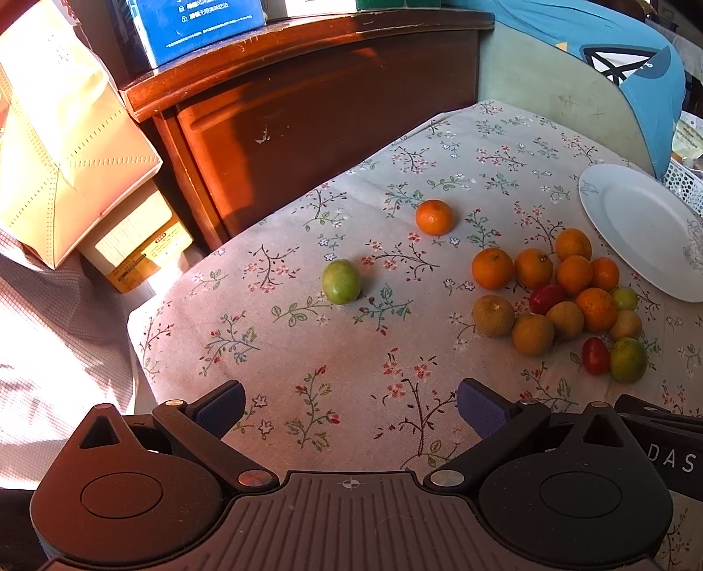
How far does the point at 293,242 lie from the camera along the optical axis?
28.0 centimetres

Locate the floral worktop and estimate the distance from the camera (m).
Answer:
(307, 351), 0.214 m

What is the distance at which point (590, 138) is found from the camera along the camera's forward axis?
1.108 feet

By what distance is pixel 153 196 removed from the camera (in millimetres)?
318

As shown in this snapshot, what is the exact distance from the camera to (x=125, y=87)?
0.170 m

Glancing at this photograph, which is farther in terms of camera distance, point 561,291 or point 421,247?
point 421,247

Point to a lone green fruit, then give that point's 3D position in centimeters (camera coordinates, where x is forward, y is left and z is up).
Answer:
(342, 281), at (22.1, 0.7, 1.5)

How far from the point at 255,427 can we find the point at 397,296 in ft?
0.433

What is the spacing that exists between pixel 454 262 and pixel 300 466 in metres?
0.183

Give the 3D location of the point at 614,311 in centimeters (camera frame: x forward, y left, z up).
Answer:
(17.6, -18.4, -0.5)

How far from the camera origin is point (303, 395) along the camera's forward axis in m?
0.195

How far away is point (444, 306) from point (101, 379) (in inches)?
15.32

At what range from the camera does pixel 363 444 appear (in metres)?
0.173

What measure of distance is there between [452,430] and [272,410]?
4.25 inches

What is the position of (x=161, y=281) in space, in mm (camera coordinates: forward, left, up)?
(399, 263, 31)

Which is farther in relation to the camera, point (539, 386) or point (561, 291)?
point (561, 291)

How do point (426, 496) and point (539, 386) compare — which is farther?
point (539, 386)

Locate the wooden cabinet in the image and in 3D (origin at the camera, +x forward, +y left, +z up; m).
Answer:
(307,131), at (0.288, 0.044, 0.169)

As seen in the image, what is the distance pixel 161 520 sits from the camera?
4.2 centimetres

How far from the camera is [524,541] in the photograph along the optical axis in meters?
0.039

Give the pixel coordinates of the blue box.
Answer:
[197, 22]
